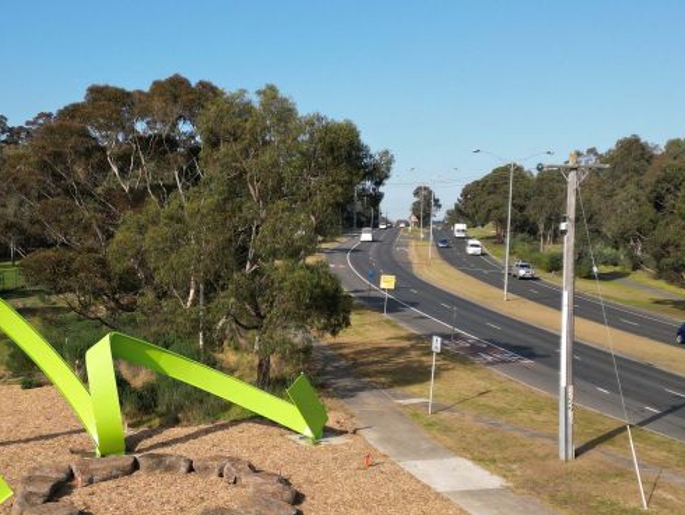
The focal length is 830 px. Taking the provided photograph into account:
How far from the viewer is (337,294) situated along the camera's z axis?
25410 mm

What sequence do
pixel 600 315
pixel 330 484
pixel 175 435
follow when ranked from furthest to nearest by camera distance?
pixel 600 315
pixel 175 435
pixel 330 484

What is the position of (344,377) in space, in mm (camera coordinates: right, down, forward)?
(60, 4646, 32067)

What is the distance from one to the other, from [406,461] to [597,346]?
82.9 ft

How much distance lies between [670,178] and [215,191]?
202ft

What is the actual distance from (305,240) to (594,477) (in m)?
10.2

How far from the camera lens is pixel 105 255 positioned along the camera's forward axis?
33200 millimetres

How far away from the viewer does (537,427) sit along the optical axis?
24.7m

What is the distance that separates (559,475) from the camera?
1973 cm

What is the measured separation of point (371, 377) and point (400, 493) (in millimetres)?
14436

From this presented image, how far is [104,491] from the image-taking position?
54.7 ft

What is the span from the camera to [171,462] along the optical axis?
60.0ft

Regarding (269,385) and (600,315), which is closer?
(269,385)

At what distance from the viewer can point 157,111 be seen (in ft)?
125

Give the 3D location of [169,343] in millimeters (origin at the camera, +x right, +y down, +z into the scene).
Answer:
(-5677, 2820, 26763)

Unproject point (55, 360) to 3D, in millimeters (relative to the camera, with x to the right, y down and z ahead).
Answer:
(-6399, 2270, 17822)

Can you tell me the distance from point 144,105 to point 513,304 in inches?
1183

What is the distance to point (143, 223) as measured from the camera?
28149 mm

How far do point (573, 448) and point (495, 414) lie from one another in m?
4.85

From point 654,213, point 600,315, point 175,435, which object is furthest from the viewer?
point 654,213

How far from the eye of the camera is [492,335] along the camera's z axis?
44.6 m

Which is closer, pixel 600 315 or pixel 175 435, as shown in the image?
pixel 175 435

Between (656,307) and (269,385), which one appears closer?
(269,385)
